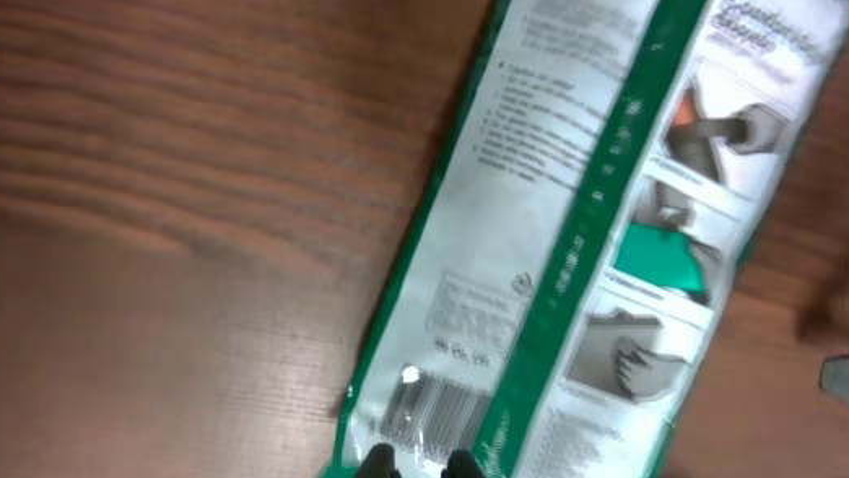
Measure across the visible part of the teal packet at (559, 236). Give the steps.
True size ≈ 13.2 cm
Endpoints: (428, 186), (724, 300)
Size in the image = √((724 - 428)² + (300 - 186)²) = 317 px
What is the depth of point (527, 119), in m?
0.192
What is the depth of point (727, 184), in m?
0.209
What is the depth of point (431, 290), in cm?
19.8
